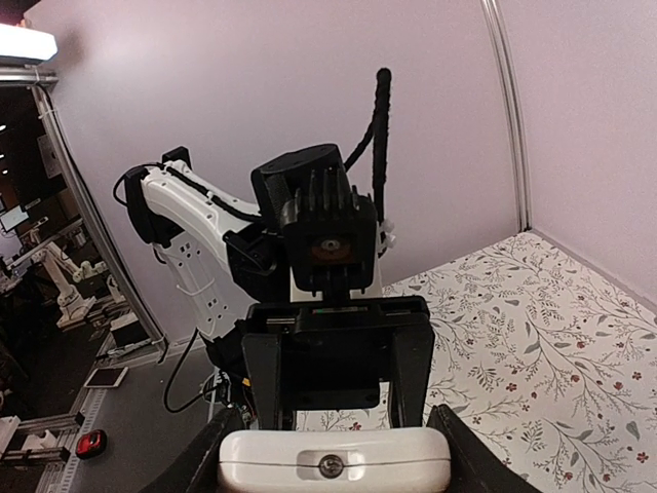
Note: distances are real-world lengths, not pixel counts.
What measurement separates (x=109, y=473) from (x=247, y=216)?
0.600 metres

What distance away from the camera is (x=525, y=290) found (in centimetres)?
64.1

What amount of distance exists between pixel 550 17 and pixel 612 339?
0.617 m

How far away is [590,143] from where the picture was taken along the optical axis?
547 millimetres

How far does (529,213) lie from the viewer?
2.768 ft

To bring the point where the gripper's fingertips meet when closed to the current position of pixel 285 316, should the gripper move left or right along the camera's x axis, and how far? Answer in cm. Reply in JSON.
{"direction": "left", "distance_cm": 2.6}

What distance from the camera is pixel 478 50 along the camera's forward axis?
2.271ft

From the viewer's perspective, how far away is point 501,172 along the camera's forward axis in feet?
2.685

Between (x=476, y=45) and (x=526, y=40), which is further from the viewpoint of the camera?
(x=476, y=45)

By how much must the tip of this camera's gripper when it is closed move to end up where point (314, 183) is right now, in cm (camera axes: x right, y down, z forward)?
(-0.7, -7.6, 4.0)

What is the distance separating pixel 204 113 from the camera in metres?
0.648

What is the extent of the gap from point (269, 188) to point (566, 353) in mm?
535

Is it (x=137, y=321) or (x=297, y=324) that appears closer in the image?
(x=297, y=324)

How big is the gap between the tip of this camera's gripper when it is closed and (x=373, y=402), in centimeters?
11.1

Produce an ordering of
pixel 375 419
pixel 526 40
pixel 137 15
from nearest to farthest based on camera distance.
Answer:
pixel 375 419, pixel 137 15, pixel 526 40

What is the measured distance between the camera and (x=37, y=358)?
205.2cm

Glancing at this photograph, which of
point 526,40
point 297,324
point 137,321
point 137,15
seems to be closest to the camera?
point 297,324

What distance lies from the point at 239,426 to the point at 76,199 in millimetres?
789

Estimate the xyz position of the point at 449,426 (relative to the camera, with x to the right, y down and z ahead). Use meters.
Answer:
(0.030, 0.045, 0.076)

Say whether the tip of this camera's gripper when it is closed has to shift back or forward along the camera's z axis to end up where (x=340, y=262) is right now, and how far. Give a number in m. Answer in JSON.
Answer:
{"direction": "forward", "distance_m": 0.054}

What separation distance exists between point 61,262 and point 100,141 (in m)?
0.752

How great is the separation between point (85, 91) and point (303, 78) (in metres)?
0.474

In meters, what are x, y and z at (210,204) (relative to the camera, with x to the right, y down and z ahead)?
(-0.124, -0.042, 0.351)

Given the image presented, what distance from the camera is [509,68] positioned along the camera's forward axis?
2.270 feet

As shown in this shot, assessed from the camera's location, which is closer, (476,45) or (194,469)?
(194,469)

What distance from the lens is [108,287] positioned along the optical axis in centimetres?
115.0

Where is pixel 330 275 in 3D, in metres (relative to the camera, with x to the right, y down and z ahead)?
(0.000, 0.013, 0.154)
